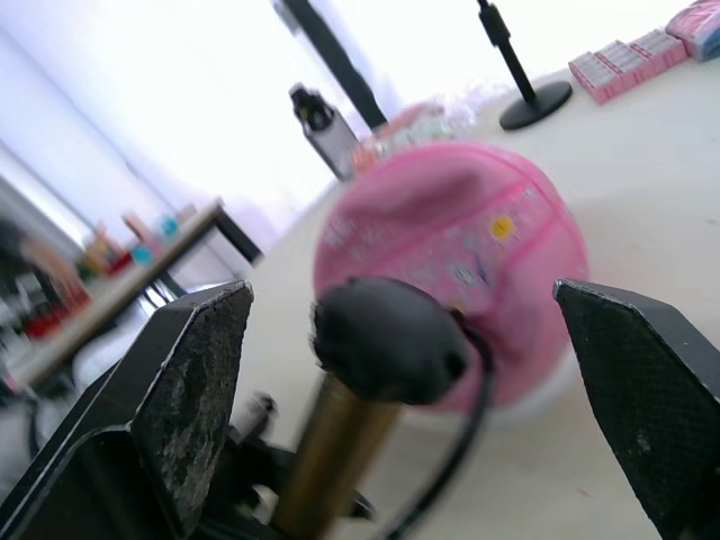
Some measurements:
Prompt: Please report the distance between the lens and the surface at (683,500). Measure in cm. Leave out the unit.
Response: 6.4

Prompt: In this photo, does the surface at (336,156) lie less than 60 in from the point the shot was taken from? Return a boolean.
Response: True

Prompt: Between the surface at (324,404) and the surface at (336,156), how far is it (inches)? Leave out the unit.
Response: 30.4

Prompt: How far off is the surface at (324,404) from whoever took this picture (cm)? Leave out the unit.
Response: 16.5

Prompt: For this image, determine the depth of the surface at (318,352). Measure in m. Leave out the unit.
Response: 0.123

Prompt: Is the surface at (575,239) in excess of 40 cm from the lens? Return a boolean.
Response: False

